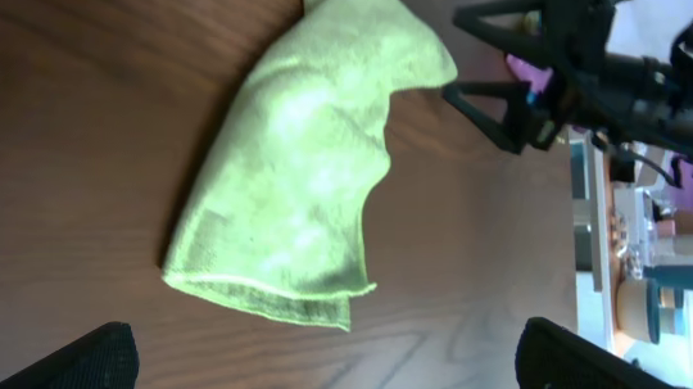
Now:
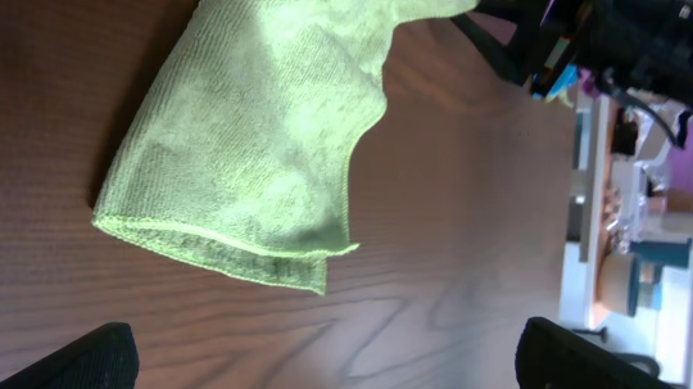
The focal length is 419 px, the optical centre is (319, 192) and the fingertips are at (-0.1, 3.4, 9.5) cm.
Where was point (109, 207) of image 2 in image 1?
[174, 264]
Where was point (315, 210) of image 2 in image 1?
[336, 256]
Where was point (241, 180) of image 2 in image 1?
[274, 236]
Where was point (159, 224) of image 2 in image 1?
[212, 276]
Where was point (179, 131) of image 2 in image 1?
[226, 200]
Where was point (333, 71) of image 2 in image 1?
[343, 139]
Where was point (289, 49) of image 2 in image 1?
[307, 126]
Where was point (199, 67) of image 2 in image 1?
[239, 147]
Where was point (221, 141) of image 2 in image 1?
[258, 205]
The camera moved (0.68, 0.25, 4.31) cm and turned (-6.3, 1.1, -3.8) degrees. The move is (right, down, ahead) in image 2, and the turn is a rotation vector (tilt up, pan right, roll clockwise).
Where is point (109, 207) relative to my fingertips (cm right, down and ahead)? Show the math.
In image 1: (174, 264)
Lens distortion: small
Corrected for the turn = (174, 264) rotated by (6.3, -1.1, 3.8) degrees = (164, 208)
Parallax in x = 164 - 109 = 55 px
Pixels from centre = 164 - 319 = -155 px
Depth = (focal length · move right - pixels from centre · move ahead) / parallax = (419 · 0.68 - (-155) · 4.31) / 55 = (284.92 - (-668.05)) / 55 = 952.97 / 55 = 17.3 cm
Right of the camera = (x - centre x) · depth / focal length = (109 - 319) · 17.3 / 419 = -8.7 cm
Down from the camera = (y - centre y) · depth / focal length = (207 - 192) · 17.3 / 419 = 0.6 cm
From the fingertips = (right, down, depth) - fingertips = (-8.7, 0.6, 17.3) - (-0.1, 3.4, 9.5) = (-8.6, -2.8, 7.8) cm
Is that point where the fingertips would close? no
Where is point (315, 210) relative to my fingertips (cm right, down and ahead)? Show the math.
In image 1: (336, 256)
Lens distortion: small
Corrected for the turn = (336, 256) rotated by (6.3, -1.1, 3.8) degrees = (325, 210)
Parallax in x = 325 - 315 = 10 px
Pixels from centre = 325 - 319 = 6 px
Depth = (focal length · move right - pixels from centre · move ahead) / parallax = (419 · 0.68 - 6 · 4.31) / 10 = (284.92 - 25.86) / 10 = 259.06 / 10 = 25.9 cm
Right of the camera = (x - centre x) · depth / focal length = (315 - 319) · 25.9 / 419 = -0.2 cm
Down from the camera = (y - centre y) · depth / focal length = (210 - 192) · 25.9 / 419 = 1.1 cm
From the fingertips = (right, down, depth) - fingertips = (-0.2, 1.1, 25.9) - (-0.1, 3.4, 9.5) = (-0.1, -2.3, 16.4) cm
Is that point where the fingertips would close? no
